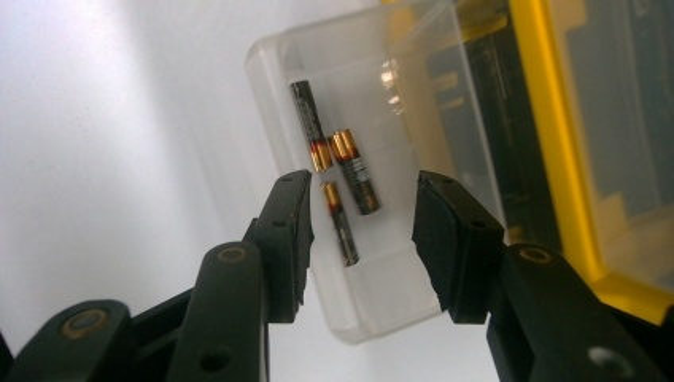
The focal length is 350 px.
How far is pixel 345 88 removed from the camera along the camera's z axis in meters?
0.225

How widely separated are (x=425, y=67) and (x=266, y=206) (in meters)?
0.147

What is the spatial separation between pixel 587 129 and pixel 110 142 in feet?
0.775

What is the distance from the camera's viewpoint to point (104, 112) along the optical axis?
7.89 inches

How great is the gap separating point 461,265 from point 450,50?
9.8 centimetres

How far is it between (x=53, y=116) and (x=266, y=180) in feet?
0.409

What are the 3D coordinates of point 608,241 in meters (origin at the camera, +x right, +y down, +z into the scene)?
(0.099, 0.018, 0.125)

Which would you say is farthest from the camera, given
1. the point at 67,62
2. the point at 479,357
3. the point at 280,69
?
the point at 479,357

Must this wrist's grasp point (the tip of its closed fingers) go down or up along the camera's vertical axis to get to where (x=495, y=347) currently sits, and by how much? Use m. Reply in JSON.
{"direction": "down", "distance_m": 0.027}

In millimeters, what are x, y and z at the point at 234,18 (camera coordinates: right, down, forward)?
(-62, -104, 208)

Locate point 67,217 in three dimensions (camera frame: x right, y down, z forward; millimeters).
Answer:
(-159, 16, 203)

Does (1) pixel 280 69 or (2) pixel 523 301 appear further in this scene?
(1) pixel 280 69

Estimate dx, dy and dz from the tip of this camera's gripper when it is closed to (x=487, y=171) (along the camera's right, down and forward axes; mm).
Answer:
(53, -15, 29)

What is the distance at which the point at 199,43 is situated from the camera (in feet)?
0.676

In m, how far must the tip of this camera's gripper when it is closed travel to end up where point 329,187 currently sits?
0.090

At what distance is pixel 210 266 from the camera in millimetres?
68

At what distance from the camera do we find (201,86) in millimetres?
209

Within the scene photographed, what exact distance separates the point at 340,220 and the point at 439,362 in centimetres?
14.3

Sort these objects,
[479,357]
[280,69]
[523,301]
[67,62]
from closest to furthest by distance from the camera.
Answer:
1. [523,301]
2. [280,69]
3. [67,62]
4. [479,357]

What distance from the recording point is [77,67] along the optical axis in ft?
0.641

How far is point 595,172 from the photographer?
0.402ft

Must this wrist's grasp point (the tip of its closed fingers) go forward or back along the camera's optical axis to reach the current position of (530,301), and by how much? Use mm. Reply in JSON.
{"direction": "back", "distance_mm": 53}

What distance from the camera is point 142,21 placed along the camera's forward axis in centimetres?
19.9

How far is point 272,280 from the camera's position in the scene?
7.8 cm

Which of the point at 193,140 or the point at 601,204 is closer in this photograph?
the point at 601,204

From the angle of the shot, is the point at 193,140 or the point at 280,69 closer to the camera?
the point at 280,69

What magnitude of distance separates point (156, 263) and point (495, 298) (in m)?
0.203
